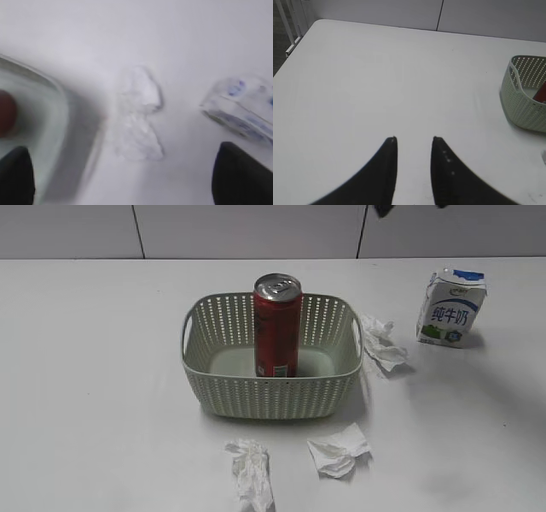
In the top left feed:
[request] How far off is the carton at pixel <261, 113> from whoever took this picture? [mm]
[reply] Depth: 237 millimetres.
[request] Please estimate how far the tissue at pixel <137, 117> lies ahead of the gripper tips along its pointing axis. [mm]
[reply] About 192 millimetres, forward only.
[request] Where is the tissue at pixel <137, 117> left-right relative to the gripper fingers, and how far? [mm]
[reply] Maybe 17 millimetres right.
